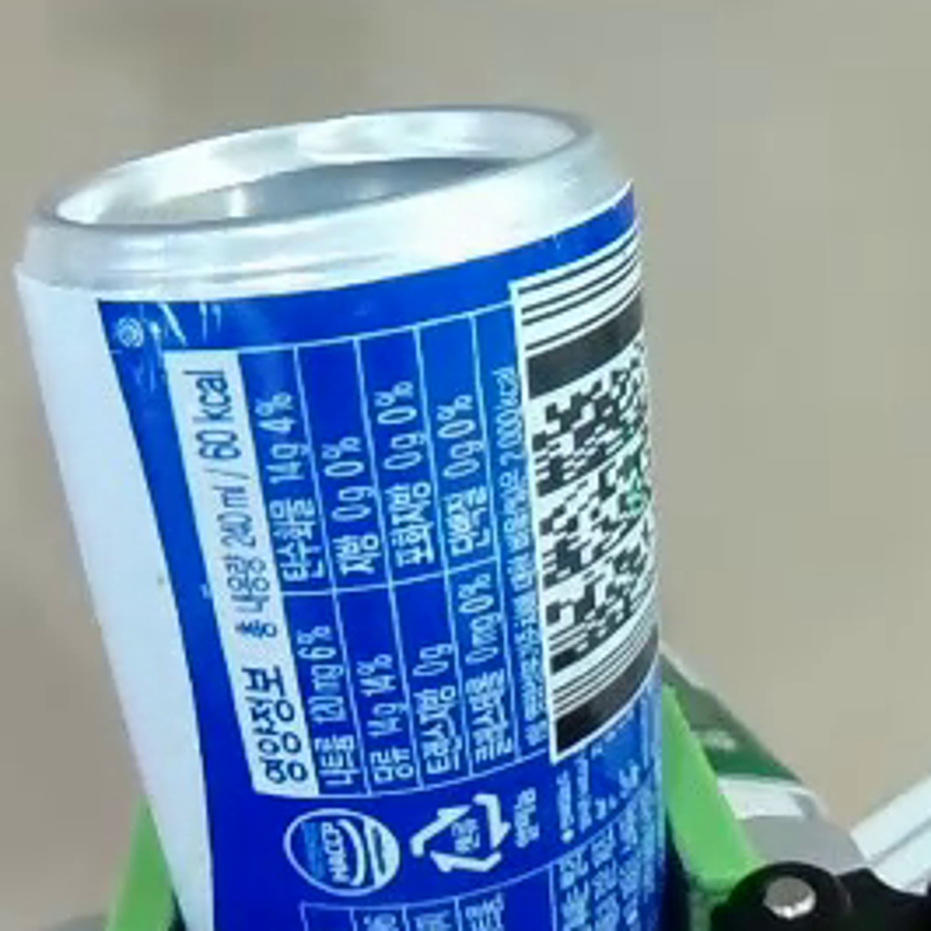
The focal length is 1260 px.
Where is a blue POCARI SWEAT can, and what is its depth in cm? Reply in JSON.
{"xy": [337, 348], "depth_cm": 8.3}
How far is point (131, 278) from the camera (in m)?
0.09
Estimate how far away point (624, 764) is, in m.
0.10
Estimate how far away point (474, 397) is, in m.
0.09
